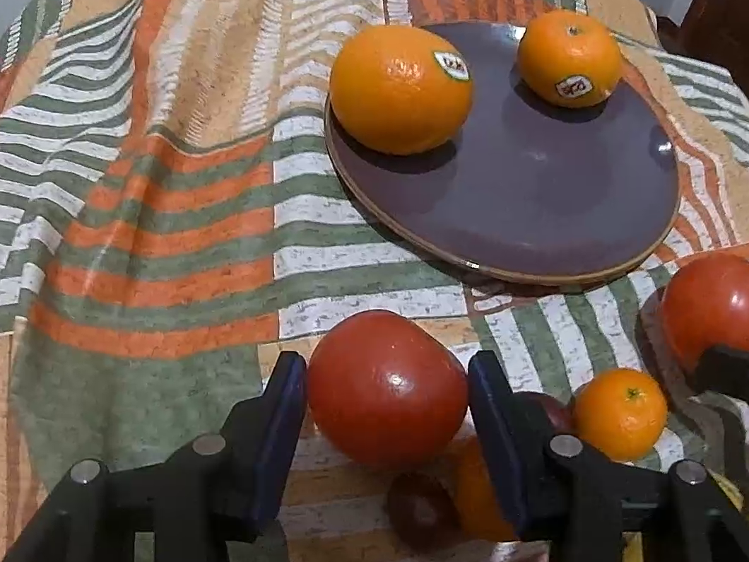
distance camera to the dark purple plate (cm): 20.3
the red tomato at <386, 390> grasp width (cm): 4.5
